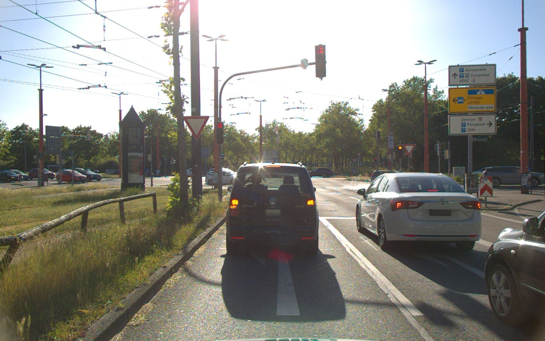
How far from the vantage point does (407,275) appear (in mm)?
6805

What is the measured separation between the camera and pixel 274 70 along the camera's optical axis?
17565 millimetres

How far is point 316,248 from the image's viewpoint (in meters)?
8.33

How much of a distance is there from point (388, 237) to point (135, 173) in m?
24.0

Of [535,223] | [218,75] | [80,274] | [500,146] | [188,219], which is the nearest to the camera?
[535,223]

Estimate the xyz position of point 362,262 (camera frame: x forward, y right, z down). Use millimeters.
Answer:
(7567, 1411, 1499)

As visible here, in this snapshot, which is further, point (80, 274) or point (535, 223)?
point (80, 274)

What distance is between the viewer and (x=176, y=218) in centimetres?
1113

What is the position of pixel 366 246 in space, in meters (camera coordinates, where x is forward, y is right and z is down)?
(9.13, 1.77, 1.50)

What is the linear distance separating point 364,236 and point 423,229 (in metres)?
2.66

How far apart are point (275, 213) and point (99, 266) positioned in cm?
303

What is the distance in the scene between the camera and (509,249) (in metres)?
4.73

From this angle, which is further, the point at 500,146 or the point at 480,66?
the point at 500,146

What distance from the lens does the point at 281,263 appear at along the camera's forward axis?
301 inches

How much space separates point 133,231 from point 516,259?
21.0ft

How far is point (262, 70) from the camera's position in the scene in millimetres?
17682

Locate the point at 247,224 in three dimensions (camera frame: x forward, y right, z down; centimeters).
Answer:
(802, -52, 95)

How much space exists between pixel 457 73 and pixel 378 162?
4795 cm

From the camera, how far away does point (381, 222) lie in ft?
30.9

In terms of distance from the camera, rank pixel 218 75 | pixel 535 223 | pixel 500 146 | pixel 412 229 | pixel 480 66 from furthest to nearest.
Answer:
pixel 500 146, pixel 218 75, pixel 480 66, pixel 412 229, pixel 535 223

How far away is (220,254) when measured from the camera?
27.3 feet

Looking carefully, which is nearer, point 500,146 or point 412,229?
point 412,229

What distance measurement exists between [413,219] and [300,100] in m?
29.2
